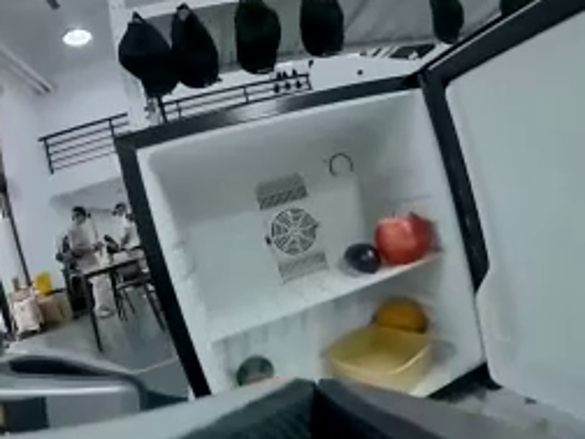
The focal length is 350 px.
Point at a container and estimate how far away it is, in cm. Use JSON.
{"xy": [393, 358], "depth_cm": 55.3}
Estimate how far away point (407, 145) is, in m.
0.527
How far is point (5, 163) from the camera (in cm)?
497.7
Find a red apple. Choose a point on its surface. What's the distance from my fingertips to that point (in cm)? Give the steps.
Where the fingertips would meet: pixel (294, 371), depth ≈ 10.7 cm
Red apple: pixel (402, 240), depth ≈ 48.6 cm
Forward = object depth - fingertip depth = 48.6 - 10.7 = 37.9 cm
Right of the fingertips ≈ 12.9 cm
Down from the fingertips ≈ -0.6 cm
Straight-line distance = sqrt(forward^2 + right^2 + down^2) = sqrt(37.9^2 + 12.9^2 + (-0.6)^2) = 40.0 cm
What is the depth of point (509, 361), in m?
0.391
